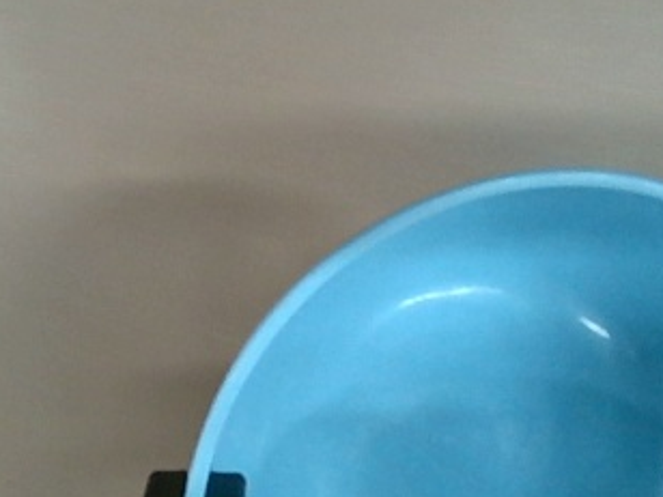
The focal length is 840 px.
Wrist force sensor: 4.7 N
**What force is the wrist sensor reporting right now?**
4.7 N

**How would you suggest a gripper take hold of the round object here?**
Pinch it gently by the rim, with one finger inside and one outside, and keep it level as you lift.

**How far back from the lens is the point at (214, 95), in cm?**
24.2 centimeters

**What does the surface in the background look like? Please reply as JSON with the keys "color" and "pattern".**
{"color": "greyish beige", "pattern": "plain"}

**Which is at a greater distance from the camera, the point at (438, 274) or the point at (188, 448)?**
the point at (188, 448)

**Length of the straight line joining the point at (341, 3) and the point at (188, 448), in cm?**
14.2 centimeters

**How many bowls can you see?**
Just one

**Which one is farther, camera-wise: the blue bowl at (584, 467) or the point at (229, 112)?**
the point at (229, 112)

